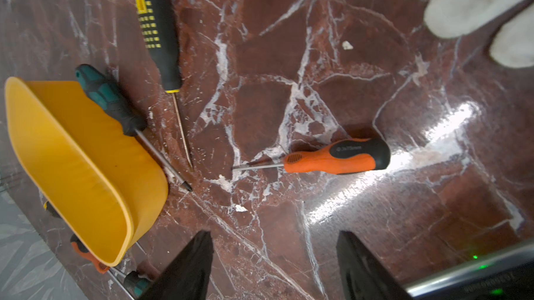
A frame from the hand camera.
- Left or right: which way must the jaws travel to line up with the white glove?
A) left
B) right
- B
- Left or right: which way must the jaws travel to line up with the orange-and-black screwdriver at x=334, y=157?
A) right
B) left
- A
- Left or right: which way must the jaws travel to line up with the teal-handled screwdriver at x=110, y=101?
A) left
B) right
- A
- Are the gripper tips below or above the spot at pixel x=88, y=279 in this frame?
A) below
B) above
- B
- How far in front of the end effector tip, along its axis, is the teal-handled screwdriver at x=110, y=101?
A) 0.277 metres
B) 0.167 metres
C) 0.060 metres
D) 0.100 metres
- B
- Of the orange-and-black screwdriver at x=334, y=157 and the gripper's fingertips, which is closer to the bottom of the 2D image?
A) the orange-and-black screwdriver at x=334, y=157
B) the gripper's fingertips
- B
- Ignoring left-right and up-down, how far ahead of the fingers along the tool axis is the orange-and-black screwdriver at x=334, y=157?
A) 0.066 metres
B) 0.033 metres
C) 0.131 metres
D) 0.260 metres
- A
